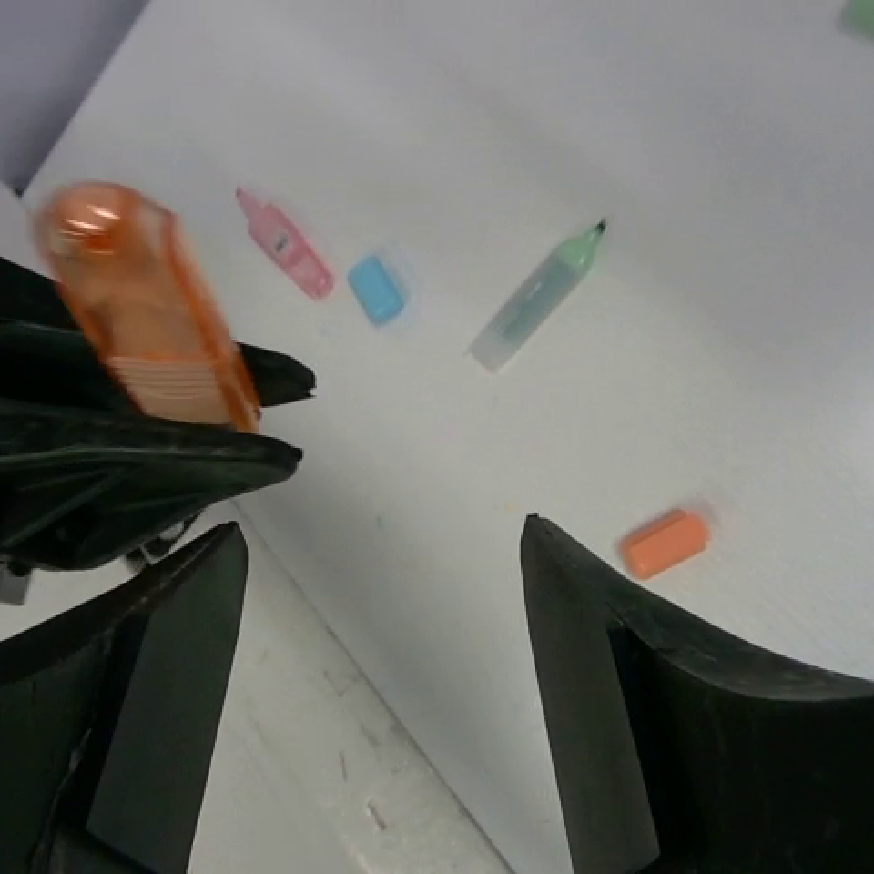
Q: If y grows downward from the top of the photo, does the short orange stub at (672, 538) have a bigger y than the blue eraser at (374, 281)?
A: yes
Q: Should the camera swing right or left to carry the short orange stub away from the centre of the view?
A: left
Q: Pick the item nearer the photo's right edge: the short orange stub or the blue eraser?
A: the short orange stub
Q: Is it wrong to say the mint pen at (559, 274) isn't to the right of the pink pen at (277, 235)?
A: yes
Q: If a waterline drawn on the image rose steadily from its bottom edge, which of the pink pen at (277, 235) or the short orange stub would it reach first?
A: the short orange stub
